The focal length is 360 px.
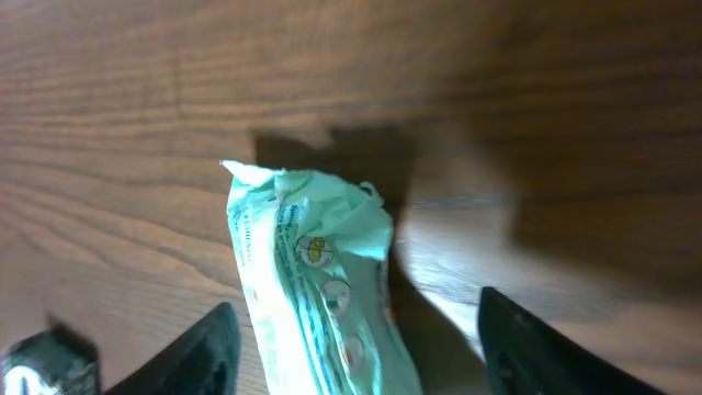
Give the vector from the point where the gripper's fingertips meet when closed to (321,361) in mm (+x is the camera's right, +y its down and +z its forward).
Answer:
(-7, 13, 7)

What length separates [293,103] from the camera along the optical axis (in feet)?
0.442

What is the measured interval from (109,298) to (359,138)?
0.196 meters

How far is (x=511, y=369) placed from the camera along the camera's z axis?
0.081 meters

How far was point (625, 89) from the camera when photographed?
0.298 ft

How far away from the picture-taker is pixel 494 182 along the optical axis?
0.357 feet

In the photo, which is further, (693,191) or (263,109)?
(263,109)

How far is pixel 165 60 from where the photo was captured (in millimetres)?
160

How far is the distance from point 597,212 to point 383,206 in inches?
2.50

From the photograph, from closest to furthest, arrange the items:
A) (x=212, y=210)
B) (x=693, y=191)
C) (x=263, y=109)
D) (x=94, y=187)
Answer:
(x=693, y=191), (x=263, y=109), (x=212, y=210), (x=94, y=187)

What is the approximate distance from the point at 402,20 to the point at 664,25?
67 millimetres

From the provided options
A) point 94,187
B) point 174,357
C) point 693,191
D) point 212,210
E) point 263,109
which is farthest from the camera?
point 94,187

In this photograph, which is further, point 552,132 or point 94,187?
point 94,187

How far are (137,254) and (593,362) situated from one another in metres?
0.209

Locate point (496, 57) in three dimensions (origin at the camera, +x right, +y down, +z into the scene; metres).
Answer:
(0.043, -0.040, 0.102)

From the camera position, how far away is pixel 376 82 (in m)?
0.119

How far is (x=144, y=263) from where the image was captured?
0.639ft

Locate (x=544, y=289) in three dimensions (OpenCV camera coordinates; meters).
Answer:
(0.060, 0.028, 0.108)

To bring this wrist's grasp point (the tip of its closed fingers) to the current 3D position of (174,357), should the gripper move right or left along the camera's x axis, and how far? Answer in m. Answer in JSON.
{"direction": "left", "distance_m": 0.033}

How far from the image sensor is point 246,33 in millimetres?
138

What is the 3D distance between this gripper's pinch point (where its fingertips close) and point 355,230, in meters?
0.030

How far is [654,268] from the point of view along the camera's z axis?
95 millimetres

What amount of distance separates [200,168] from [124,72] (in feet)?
0.213

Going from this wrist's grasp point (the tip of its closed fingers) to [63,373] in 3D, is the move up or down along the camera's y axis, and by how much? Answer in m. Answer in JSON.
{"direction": "down", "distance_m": 0.080}

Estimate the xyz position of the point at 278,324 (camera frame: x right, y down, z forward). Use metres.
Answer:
(-0.021, 0.038, 0.106)

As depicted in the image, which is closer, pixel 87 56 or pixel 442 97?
pixel 442 97

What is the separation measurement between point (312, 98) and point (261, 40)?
0.031 m
